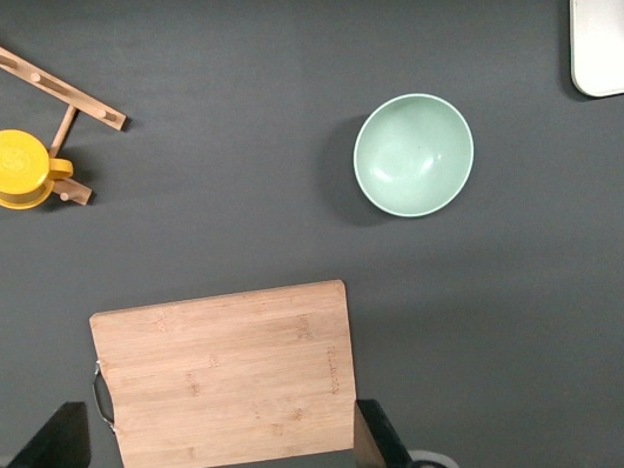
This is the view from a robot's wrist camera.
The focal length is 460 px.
Measured across, the wooden cutting board at (233, 379) comes to 33 centimeters.
Measured from the camera, the wooden cutting board at (233, 379) is 61 centimeters away.
